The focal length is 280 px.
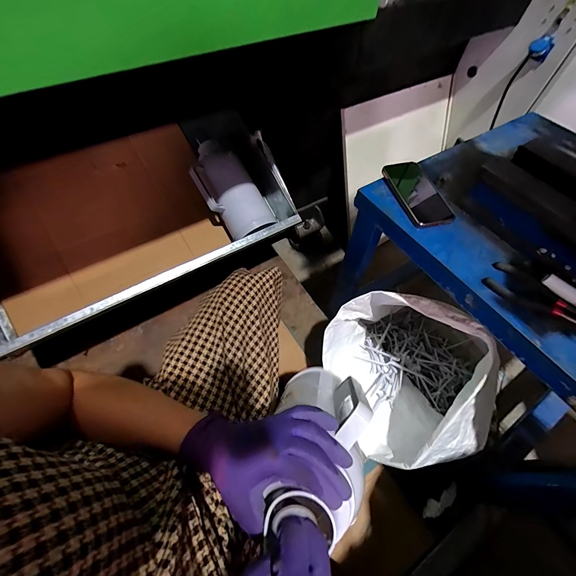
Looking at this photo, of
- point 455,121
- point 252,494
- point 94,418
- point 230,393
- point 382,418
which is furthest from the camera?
point 455,121

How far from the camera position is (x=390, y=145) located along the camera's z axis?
1.111m

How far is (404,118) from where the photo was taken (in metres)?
1.066

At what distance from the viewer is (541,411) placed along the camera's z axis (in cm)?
79.8

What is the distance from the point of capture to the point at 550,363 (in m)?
0.388

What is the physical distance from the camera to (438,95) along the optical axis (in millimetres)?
1144

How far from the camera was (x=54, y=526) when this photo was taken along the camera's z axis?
0.186 metres

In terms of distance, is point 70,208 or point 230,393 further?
point 70,208

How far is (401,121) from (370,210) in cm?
73.2

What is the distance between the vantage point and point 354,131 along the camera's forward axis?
99.5 cm

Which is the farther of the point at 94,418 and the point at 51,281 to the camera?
the point at 51,281

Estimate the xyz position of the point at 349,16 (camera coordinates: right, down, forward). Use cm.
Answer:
(12.0, -53.2, 55.8)

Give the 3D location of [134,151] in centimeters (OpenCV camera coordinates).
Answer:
(-50.6, -44.9, 93.9)

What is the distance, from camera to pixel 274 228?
0.867 meters

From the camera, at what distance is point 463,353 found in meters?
0.915

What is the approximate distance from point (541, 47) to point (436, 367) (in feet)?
3.336

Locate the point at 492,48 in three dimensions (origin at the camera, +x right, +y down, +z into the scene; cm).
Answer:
(69.6, -81.5, 97.0)

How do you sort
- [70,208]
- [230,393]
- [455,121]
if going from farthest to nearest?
1. [455,121]
2. [70,208]
3. [230,393]

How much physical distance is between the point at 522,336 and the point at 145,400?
0.523m

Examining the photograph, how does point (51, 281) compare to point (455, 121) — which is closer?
point (51, 281)

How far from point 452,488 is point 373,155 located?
1106mm

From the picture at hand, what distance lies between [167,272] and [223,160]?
1.356ft

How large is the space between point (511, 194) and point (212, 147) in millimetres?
790
